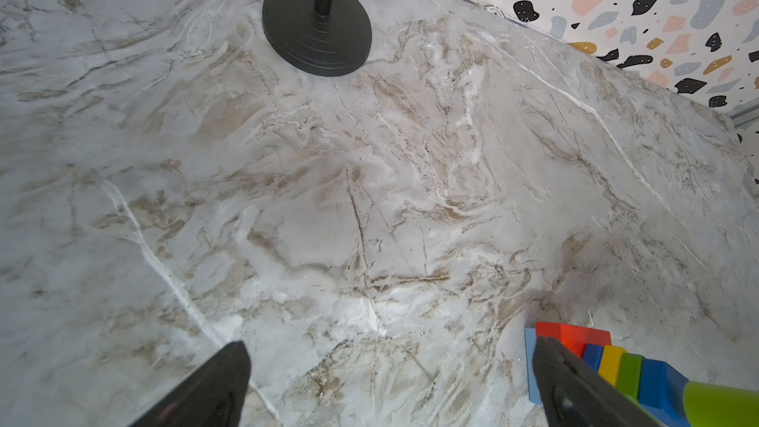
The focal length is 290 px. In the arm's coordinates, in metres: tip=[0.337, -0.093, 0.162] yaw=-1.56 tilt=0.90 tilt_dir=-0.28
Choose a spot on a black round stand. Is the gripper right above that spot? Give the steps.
Black round stand: pixel (316, 24)
Where the gripper would land: (326, 337)
Error right in the image ≈ -0.035 m
Error up in the image ≈ 0.275 m
Image right, in the arm's axes = (cos(yaw), sin(yaw)) = (cos(-1.56), sin(-1.56)) = (0.011, -1.000)
Image up, in the arm's axes = (-sin(yaw), cos(yaw)) = (1.000, 0.011)
Move = error right × image right + error up × image up = -0.035 × (0.011, -1.000) + 0.275 × (1.000, 0.011) = (0.275, 0.038) m
Target = tip + move = (0.337, -0.093) + (0.275, 0.038) = (0.612, -0.055) m
Distance to move = √(0.275² + 0.038²) = 0.278 m
Lined up (within 0.02 m)? 0.278 ≥ 0.02, so no
